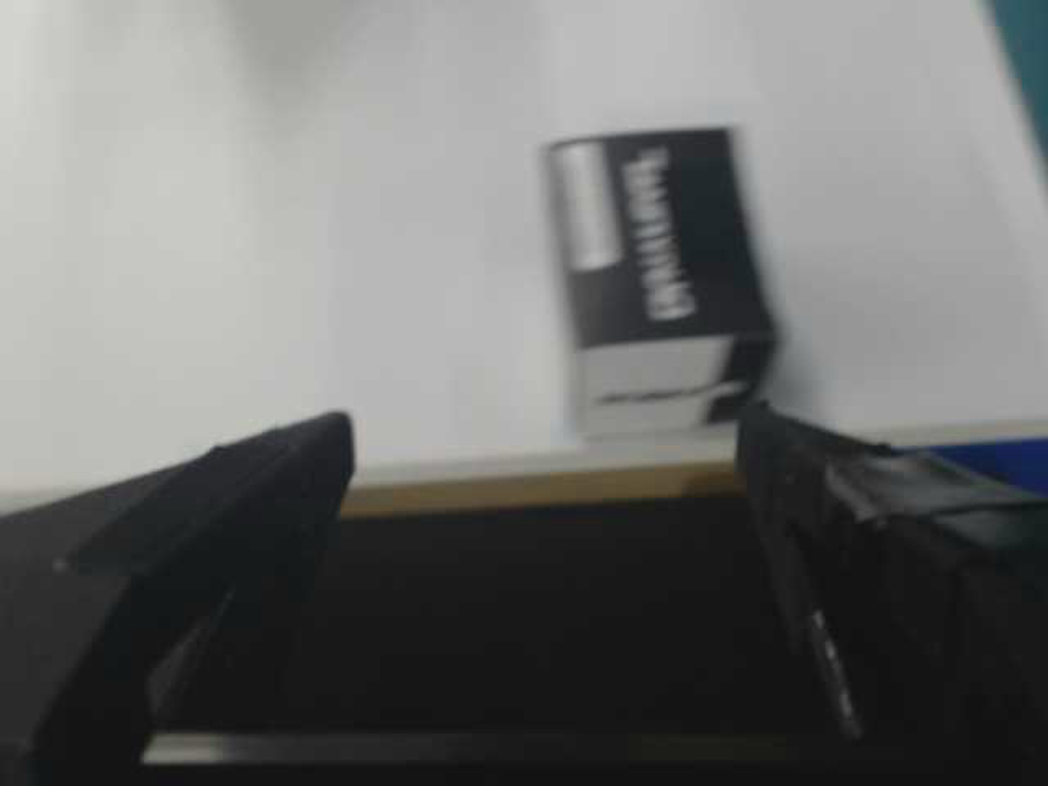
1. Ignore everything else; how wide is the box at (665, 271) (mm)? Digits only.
46
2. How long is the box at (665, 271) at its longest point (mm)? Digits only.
79
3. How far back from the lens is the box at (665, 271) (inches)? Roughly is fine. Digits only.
10
